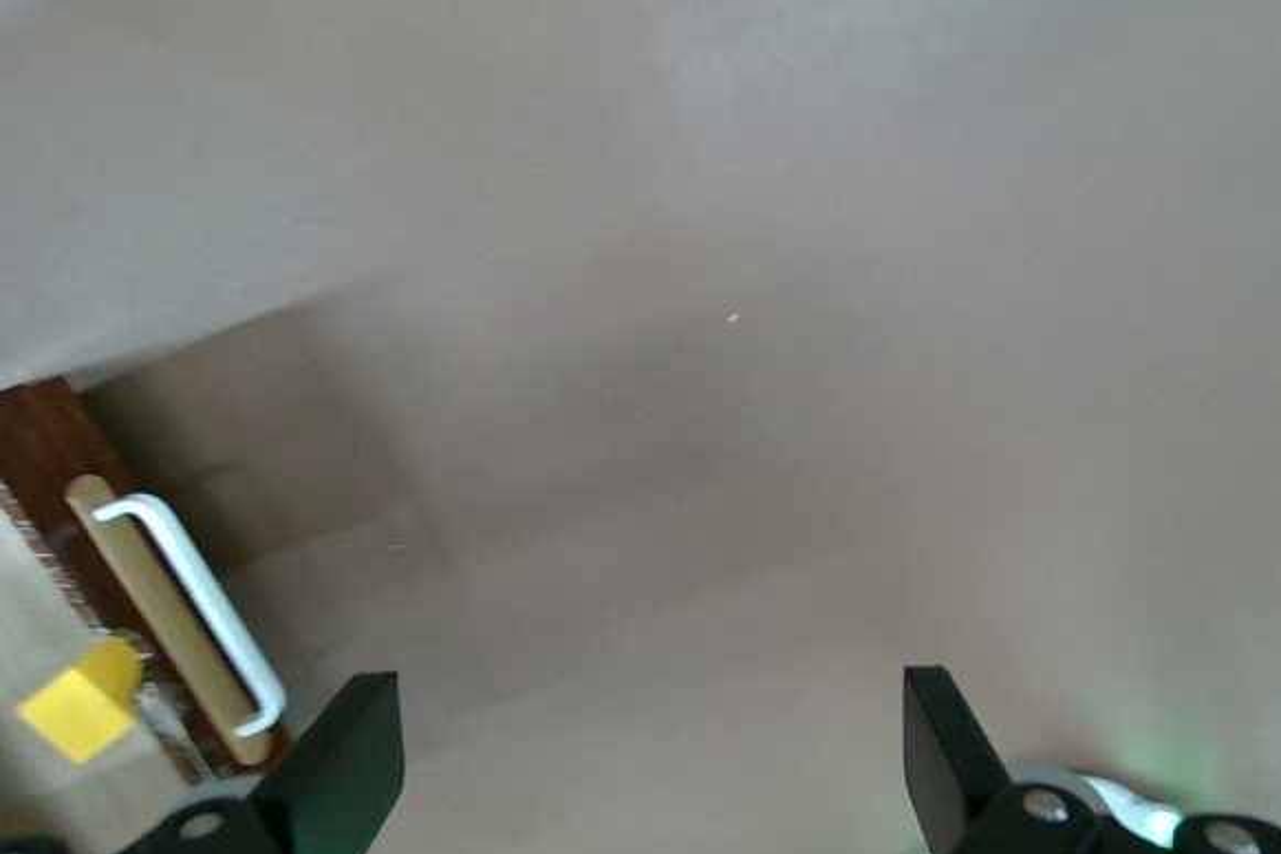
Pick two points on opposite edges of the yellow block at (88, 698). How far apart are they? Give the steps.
Actual size ≈ 5.0 cm
Edge pixels: (67, 671), (118, 737)
Size in the image = √((118 − 67)² + (737 − 671)²) = 83 px
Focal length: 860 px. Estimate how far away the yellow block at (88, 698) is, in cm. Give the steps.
Distance = focal length × actual size / size in the image = 860 × 5.0 / 83 = 51.8 cm
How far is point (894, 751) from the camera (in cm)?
69.6
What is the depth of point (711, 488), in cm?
63.6
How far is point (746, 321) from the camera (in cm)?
59.8
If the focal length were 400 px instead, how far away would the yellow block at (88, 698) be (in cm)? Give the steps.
Distance = focal length × actual size / size in the image = 400 × 5.0 / 83 = 24.1 cm
